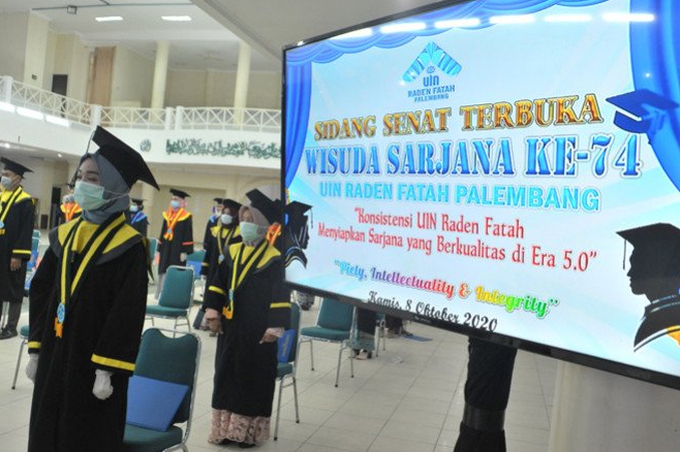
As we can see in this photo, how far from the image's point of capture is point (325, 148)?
2433 mm

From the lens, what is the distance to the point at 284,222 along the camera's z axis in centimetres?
266

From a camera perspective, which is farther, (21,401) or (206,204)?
(206,204)

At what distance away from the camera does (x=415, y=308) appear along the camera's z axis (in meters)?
2.03

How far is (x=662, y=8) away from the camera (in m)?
1.46

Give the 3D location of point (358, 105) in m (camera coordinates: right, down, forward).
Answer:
(0.07, -0.46, 2.27)

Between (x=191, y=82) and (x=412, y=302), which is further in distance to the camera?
(x=191, y=82)

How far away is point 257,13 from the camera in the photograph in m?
6.04

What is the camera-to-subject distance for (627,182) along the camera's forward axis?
4.98ft

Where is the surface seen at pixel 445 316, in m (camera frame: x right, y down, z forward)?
(0.35, 0.30, 1.93)

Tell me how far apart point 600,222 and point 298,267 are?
1.37 m

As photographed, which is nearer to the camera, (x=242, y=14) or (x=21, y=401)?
(x=21, y=401)

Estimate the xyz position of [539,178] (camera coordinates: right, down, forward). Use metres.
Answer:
(0.58, -0.14, 1.71)

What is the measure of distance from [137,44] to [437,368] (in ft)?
71.4

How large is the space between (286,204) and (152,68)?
26.3 m

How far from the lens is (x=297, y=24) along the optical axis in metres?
6.28

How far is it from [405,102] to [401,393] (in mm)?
4263

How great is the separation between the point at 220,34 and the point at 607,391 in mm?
21652

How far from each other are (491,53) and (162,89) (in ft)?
73.3

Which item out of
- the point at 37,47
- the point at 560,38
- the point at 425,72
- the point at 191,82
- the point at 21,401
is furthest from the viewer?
the point at 191,82

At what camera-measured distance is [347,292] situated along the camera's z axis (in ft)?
7.65

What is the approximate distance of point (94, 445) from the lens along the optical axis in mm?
2598

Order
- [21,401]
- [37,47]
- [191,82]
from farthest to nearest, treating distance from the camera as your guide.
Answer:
[191,82] > [37,47] > [21,401]
